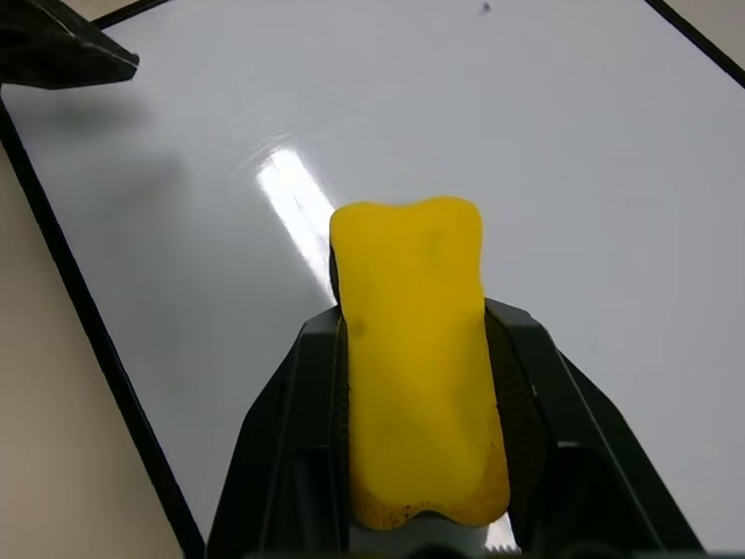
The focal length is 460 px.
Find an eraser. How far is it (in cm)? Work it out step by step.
Pixel: (412, 326)
Edge pixels: (407, 203), (431, 511)
Span in pixels = sqrt((431 - 407)**2 + (511 - 203)**2) = 309 px
Real span ~ 6.1 cm
Depth = focal length * real span / span in pixels = 460 * 6.1 / 309 = 9.1 cm
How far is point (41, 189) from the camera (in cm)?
13.8
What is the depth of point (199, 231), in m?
0.138
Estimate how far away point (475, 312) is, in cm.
9.0
